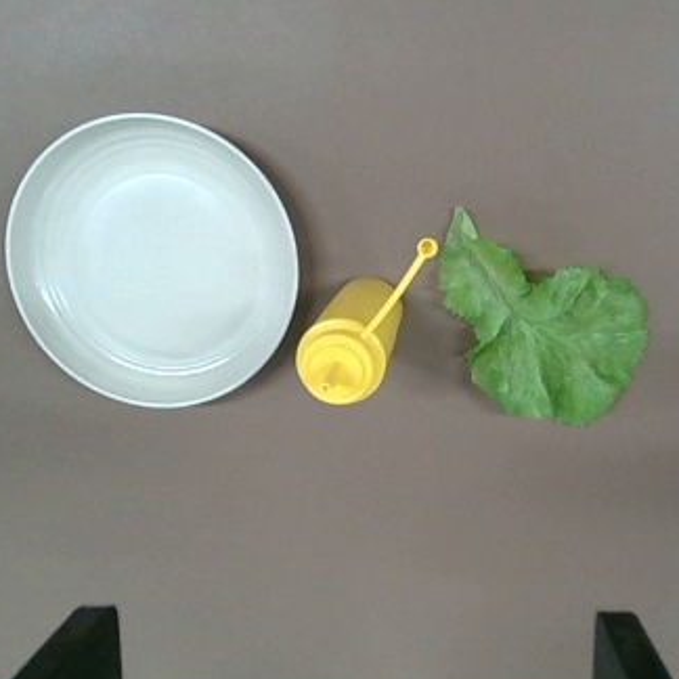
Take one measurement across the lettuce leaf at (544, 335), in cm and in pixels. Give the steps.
Physical size ≈ 13.9 cm
Edge pixels: (445, 292), (631, 373)
Size in the image = √((631 − 445)² + (373 − 292)²) = 203 px
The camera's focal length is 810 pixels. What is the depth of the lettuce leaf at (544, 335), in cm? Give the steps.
Distance = focal length × physical size ÷ size in the image = 810 × 13.9 ÷ 203 = 55.5 cm
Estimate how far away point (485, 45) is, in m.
0.516
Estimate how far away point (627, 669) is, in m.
0.125
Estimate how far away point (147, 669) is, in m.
0.643
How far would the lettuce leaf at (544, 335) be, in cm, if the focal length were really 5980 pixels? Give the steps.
Distance = focal length × physical size ÷ size in the image = 5980 × 13.9 ÷ 203 = 409.5 cm
